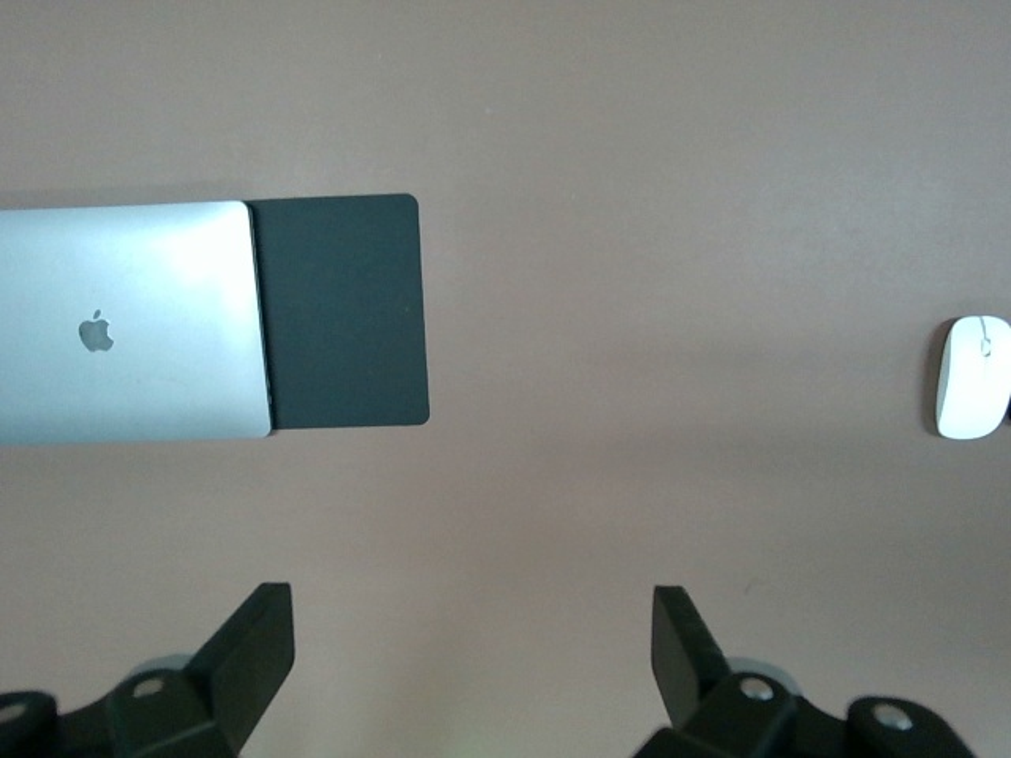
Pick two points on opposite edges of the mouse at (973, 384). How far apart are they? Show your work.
Physical span ≈ 11.0 cm
Opposite edges: (973, 316), (973, 438)
Apparent span = 438 - 316 = 122 px
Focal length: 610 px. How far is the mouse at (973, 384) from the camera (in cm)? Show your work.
Depth = focal length * physical span / apparent span = 610 * 11.0 / 122 = 55.0 cm
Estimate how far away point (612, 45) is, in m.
0.52
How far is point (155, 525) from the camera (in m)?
0.59
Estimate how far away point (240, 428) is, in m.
0.57
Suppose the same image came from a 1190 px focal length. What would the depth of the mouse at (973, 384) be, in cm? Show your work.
Depth = focal length * physical span / apparent span = 1190 * 11.0 / 122 = 107.3 cm
